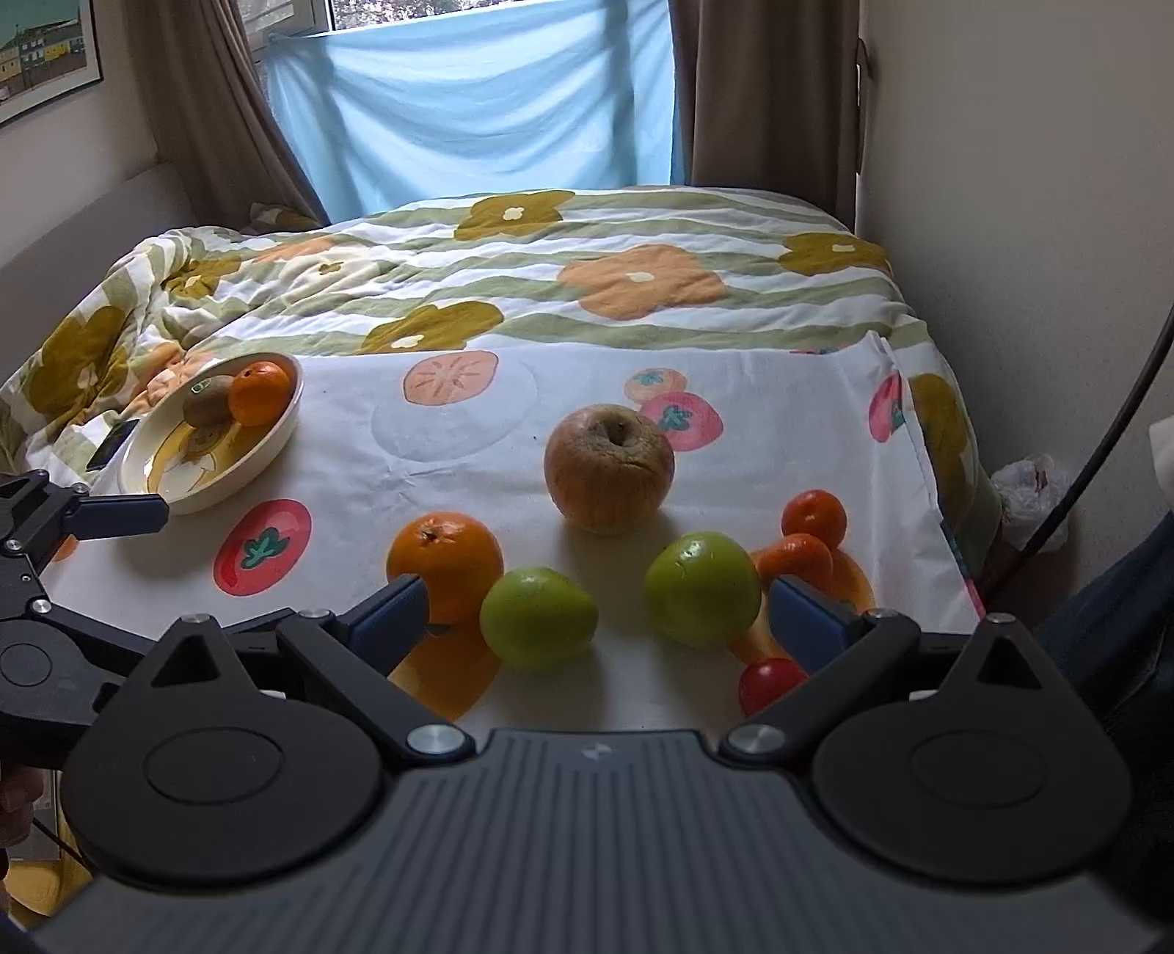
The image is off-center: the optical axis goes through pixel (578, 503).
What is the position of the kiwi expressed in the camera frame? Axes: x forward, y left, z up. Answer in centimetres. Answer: (39.4, 34.0, 4.6)
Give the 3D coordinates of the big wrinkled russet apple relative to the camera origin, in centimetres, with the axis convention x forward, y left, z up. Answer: (27.4, -0.8, -0.7)
